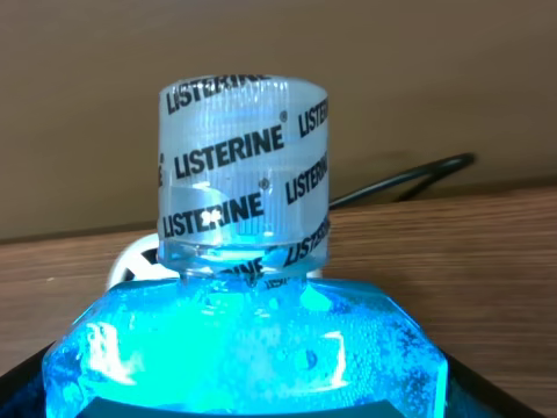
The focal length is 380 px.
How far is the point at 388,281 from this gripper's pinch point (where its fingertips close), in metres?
0.15

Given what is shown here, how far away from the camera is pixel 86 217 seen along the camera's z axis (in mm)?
287

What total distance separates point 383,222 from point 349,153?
5.0cm

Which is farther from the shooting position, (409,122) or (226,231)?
(409,122)

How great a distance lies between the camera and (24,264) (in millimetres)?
281

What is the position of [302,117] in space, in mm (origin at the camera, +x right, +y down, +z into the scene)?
(5, -18, 74)

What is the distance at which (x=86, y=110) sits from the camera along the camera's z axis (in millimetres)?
198

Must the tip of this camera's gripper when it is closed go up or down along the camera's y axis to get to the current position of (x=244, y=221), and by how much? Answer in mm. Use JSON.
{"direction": "up", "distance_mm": 32}

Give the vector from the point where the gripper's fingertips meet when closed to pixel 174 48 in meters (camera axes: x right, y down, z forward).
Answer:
(-0.040, -0.109, 0.076)

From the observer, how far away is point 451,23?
0.17 m

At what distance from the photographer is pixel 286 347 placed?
0.200ft

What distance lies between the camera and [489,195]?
244 mm

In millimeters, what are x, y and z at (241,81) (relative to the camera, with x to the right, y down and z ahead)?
(-7, -24, 71)

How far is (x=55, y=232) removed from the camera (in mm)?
294

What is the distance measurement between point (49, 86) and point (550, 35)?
9.31 inches

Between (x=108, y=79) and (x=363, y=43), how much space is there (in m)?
0.12

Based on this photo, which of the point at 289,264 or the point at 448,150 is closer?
the point at 289,264

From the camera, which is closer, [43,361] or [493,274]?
[43,361]

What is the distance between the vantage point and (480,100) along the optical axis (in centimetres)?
20.2

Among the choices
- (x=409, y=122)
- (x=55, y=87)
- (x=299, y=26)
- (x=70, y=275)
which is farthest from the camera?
(x=70, y=275)

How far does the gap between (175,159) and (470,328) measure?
0.19 meters

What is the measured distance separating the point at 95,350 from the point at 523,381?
20.5 centimetres

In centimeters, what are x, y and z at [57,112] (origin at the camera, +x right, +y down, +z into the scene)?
(-12.3, -5.4, 19.8)

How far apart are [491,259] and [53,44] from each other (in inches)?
9.98

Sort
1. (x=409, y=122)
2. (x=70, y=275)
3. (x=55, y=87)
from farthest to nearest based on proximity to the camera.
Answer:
(x=70, y=275), (x=409, y=122), (x=55, y=87)

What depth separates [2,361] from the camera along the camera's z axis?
241 mm

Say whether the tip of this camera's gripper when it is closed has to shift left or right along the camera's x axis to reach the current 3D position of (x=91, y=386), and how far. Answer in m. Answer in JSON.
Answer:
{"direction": "left", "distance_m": 0.022}
